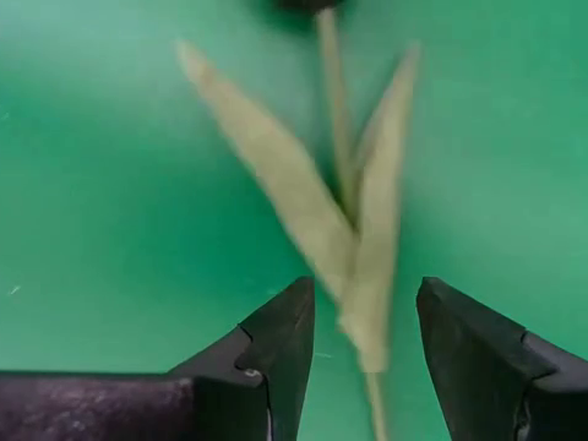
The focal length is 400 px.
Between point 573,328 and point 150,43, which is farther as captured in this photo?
point 573,328

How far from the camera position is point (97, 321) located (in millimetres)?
129

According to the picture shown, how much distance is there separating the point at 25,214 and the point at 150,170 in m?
0.04

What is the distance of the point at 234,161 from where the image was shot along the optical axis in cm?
12.6

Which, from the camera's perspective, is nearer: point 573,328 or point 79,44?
point 79,44

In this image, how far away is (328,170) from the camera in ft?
0.42

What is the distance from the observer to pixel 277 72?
0.401 feet

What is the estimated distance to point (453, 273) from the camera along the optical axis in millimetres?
137

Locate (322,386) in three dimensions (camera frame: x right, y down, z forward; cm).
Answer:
(1.0, 5.9, 13.8)

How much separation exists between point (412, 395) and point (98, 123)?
0.458 ft

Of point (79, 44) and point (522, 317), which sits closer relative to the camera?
point (79, 44)

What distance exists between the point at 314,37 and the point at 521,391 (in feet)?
0.36

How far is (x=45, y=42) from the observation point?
11.7 centimetres

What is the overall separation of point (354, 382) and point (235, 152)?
0.09 m

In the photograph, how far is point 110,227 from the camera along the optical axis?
0.13m

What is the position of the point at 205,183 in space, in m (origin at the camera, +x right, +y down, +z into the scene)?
(-0.028, -0.012, 0.127)

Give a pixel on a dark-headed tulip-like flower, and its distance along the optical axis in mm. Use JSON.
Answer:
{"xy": [344, 233], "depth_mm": 127}

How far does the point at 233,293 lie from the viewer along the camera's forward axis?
0.13m
